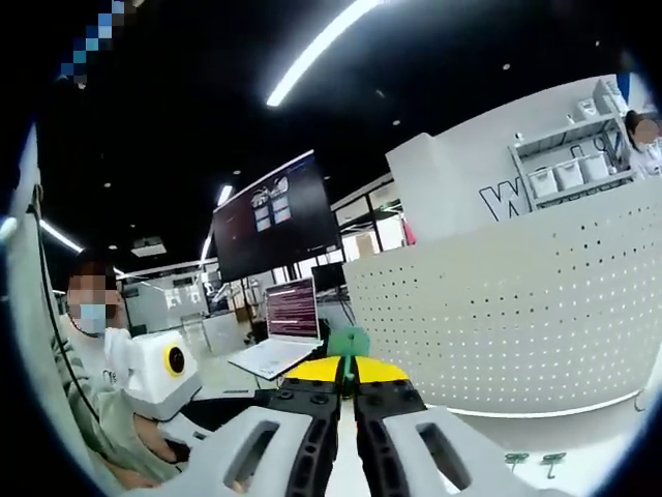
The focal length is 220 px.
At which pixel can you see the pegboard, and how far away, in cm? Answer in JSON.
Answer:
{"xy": [517, 310], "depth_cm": 24.7}

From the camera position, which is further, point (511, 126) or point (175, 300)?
point (175, 300)

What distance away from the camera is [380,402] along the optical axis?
6.5 cm

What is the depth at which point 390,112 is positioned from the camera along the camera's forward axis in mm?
2149

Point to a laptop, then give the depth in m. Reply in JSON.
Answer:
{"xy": [280, 331], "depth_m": 0.855}

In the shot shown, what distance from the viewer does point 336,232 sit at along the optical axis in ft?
2.137

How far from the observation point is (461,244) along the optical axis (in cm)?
30.9

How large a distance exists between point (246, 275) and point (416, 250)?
0.682 m

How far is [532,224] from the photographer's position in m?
0.219

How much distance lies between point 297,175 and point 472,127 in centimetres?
265.9

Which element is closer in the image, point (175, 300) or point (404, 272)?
point (404, 272)

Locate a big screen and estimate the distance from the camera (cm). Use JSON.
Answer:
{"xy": [277, 214], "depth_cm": 72.6}

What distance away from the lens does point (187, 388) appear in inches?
4.76

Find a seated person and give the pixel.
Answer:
(98,404)

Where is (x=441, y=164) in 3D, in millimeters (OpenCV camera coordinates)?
(1264, -1188, 2498)

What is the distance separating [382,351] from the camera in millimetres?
469

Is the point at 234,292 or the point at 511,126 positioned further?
the point at 234,292

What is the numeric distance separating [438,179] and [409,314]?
260.1cm

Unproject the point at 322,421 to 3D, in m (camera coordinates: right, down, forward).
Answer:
(-0.007, 0.051, 0.053)

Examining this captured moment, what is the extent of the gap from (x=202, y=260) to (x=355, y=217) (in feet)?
13.064

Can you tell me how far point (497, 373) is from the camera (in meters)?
0.270
